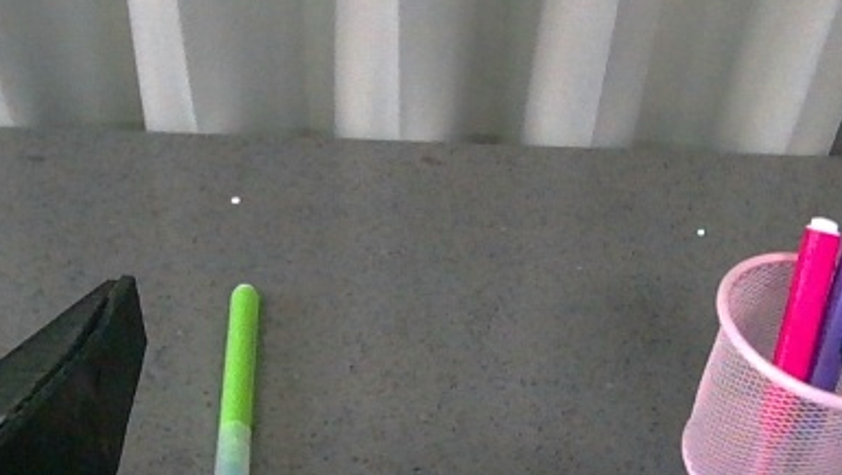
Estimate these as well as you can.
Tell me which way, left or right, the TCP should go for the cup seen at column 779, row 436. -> Right
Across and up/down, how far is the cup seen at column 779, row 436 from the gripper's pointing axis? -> Right by 14.4 cm and down by 21.7 cm
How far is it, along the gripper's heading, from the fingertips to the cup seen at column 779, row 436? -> 16.9 cm
